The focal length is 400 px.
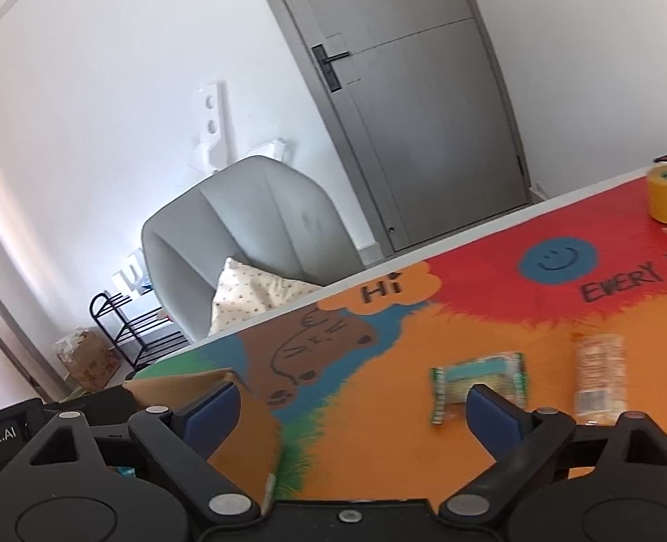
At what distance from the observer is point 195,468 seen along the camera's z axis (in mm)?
65

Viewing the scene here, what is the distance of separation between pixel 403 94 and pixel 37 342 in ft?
9.089

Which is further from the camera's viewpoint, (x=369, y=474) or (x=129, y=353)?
(x=129, y=353)

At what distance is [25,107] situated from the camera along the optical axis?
1.654 meters

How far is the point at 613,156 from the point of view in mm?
1017

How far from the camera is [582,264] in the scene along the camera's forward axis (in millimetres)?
381

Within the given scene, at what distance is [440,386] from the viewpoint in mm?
328

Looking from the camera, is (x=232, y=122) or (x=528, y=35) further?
(x=232, y=122)

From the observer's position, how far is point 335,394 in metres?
0.386

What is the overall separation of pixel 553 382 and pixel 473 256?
0.228 m

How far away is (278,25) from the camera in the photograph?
5.174ft

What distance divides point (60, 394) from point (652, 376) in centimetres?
319.5

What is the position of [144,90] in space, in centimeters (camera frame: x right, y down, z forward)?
(-92.3, -88.6, 168.9)

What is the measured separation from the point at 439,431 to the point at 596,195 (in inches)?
16.11

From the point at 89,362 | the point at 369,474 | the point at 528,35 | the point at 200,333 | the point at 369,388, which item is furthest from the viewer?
the point at 89,362

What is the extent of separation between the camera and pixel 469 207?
6.559 feet

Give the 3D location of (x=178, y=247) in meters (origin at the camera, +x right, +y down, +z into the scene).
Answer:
(-0.354, -0.056, 0.883)

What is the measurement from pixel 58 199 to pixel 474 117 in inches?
89.90

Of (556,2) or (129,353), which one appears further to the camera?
(129,353)

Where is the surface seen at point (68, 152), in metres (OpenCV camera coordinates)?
(-1.450, -0.659, 1.807)

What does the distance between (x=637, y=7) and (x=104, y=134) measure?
87.59 inches

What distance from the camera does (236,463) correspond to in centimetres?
25.5

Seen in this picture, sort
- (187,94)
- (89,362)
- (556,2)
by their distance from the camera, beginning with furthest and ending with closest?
(89,362) > (187,94) > (556,2)
